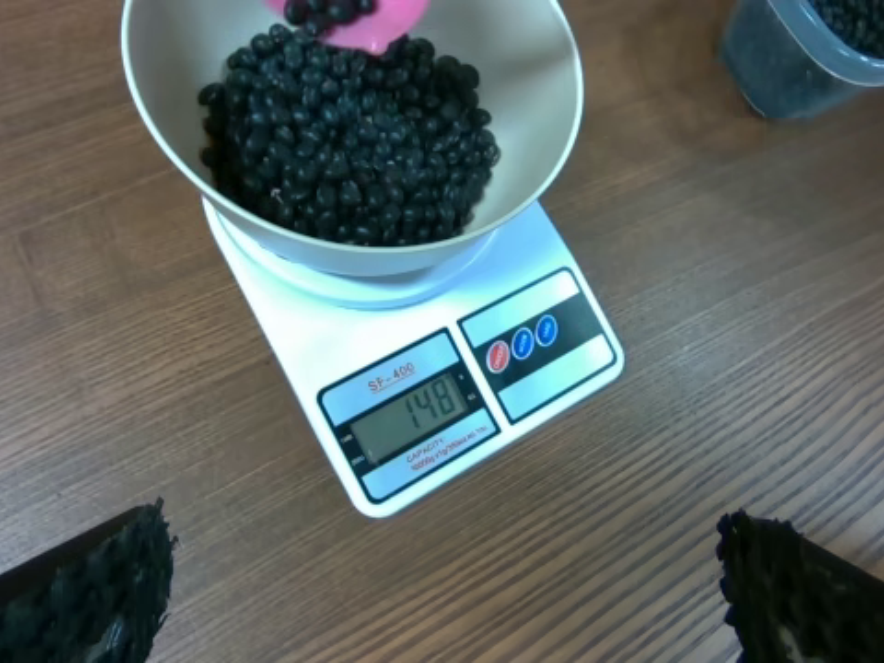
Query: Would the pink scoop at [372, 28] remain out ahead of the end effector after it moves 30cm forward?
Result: no
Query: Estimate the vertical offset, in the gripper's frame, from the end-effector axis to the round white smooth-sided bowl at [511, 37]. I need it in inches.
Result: It's 2.9in up.
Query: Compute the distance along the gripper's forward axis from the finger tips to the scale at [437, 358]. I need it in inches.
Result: About 6.7in.
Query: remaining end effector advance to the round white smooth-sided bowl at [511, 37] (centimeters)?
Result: Approx. 23.1cm.
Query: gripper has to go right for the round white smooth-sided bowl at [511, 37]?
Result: yes
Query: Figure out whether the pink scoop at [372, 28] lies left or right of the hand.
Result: Left, that's it.
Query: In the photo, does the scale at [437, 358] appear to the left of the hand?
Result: yes
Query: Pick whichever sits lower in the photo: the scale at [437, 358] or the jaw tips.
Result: The jaw tips are lower in the photo.
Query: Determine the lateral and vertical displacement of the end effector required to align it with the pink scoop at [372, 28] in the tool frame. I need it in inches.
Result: It's 1.2in left and 3.0in up in the gripper's frame.
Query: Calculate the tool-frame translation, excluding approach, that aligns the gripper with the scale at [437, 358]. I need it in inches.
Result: In the gripper frame, pointing the fingers straight at the scale at [437, 358] calls for a shift of 0.5in left and 2.3in down.
